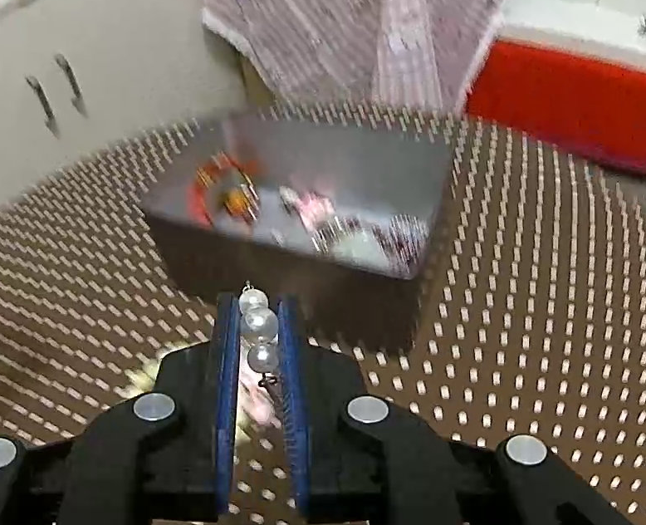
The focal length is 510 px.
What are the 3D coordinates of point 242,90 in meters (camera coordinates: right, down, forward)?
(-0.203, -0.438, 1.245)

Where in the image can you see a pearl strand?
[259,326]

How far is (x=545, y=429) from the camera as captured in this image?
0.222 meters

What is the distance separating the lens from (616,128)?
3.899 ft

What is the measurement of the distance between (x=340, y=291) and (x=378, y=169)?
92 mm

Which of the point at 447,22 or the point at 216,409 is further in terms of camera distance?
the point at 447,22

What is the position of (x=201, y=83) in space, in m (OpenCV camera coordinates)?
(-0.276, -0.409, 1.105)

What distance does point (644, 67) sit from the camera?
1.066 m

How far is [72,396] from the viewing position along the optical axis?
0.817ft

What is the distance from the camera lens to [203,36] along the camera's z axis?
104.4 cm

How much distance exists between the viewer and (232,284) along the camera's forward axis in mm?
262

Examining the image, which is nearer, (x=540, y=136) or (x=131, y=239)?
(x=131, y=239)

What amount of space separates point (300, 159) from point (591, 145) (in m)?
1.256

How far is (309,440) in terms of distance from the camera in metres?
0.074

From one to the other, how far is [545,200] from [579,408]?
0.145 meters

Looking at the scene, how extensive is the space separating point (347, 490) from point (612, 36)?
142.9 cm

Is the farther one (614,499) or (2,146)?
(2,146)

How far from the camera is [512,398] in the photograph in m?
0.236
